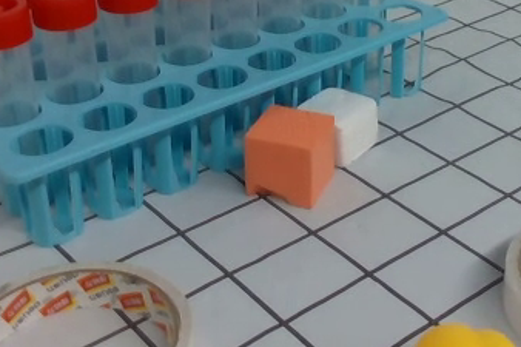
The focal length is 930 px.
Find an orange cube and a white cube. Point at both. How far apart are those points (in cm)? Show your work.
Orange cube: pixel (290, 147), depth ~ 46.8 cm
White cube: pixel (355, 111), depth ~ 51.2 cm
Gap across the image ~ 3.6 cm
Depth gap = 51.2 - 46.8 = 4.4 cm
Straight-line distance = sqrt(gap across the image**2 + depth gap**2) = sqrt(3.6**2 + 4.4**2) = 5.7 cm
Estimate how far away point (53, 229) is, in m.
0.446
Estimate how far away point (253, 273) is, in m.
0.432
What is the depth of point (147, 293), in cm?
39.6
